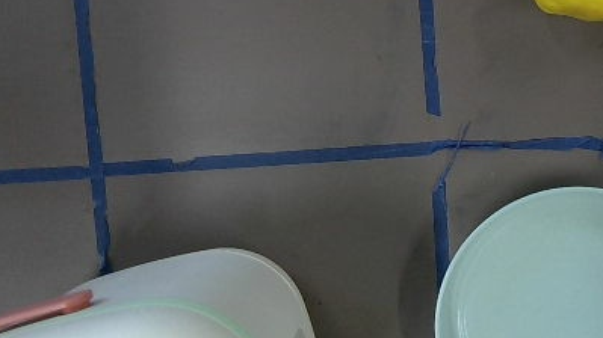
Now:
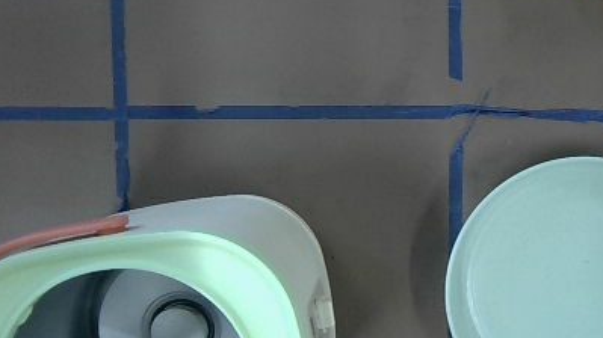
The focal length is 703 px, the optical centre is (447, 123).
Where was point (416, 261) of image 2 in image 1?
[404, 302]
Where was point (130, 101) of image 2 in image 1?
[105, 158]
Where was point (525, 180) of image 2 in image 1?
[510, 214]
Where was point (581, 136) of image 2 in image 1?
[564, 165]
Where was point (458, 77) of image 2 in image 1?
[436, 113]
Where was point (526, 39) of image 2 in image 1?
[503, 70]
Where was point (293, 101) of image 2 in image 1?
[270, 147]
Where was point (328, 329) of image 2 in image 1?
out of view
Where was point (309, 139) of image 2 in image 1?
[288, 185]
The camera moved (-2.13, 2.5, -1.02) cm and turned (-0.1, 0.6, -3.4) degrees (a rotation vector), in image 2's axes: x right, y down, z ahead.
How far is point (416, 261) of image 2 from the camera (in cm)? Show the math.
Same point in image 1: (404, 302)
Lens distortion: small
With the camera's turn undone = (404, 302) rotated by (0.1, -0.6, 3.4) degrees = (386, 298)
Shift in y = 298 - 261 = 37 px
Pixels from centre = 298 - 123 = 175 px
Depth = (focal length * move down - pixels from centre * move ahead) / shift = (703 * 2.5 - 175 * (-1.02)) / 37 = (1757.5 - (-178.5)) / 37 = 1936 / 37 = 52.3 cm
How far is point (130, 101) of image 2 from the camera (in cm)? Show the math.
Same point in image 1: (105, 158)
Lens distortion: small
With the camera's turn undone = (105, 158) rotated by (0.1, -0.6, 3.4) degrees = (94, 136)
Shift in x = 94 - 130 = -36 px
Pixels from centre = 94 - 447 = -353 px
Depth = (focal length * move right - pixels from centre * move ahead) / shift = (703 * (-2.13) - (-353) * (-1.02)) / (-36) = (-1497.39 - 360.06) / (-36) = -1857.45 / (-36) = 51.6 cm
